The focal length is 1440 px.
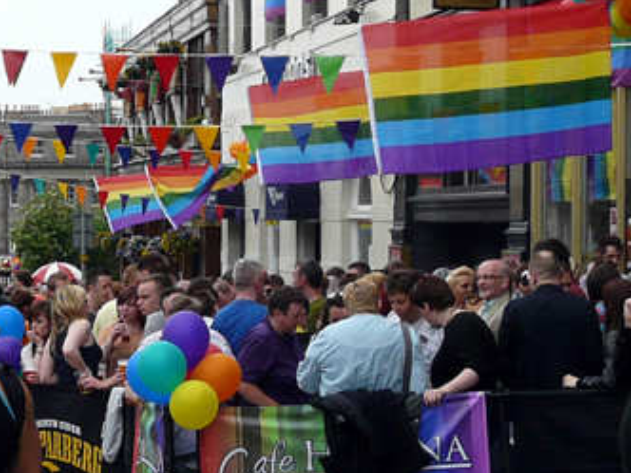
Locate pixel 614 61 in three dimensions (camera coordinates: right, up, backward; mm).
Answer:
(2847, 1666, -14086)

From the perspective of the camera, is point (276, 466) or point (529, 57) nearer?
point (276, 466)

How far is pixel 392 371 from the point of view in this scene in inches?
295

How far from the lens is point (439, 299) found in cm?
877

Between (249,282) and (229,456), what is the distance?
2.27 metres

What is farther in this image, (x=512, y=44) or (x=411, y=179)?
(x=411, y=179)

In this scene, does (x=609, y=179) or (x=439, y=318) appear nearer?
(x=439, y=318)

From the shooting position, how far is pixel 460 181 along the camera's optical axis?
65.2ft

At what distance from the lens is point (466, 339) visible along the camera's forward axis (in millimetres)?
8139

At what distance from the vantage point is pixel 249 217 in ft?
108

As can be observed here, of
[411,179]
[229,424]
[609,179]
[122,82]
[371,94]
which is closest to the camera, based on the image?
[229,424]

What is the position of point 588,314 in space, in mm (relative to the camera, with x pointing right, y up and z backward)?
(1568, -452, -8447)

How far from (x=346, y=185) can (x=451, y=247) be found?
508 centimetres

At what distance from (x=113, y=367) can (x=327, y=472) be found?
226cm

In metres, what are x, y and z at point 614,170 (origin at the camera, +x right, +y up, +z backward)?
(3.07, 0.68, -15.16)

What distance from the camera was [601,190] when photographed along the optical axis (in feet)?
50.8

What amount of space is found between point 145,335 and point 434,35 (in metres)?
3.88

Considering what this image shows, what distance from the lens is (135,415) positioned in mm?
8258

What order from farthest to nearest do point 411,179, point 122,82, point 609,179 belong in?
point 122,82 → point 411,179 → point 609,179

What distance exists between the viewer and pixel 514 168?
1730cm

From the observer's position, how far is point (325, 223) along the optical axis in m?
27.3

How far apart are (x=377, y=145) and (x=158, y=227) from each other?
3354 cm

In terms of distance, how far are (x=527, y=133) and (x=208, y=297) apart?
3.20 m
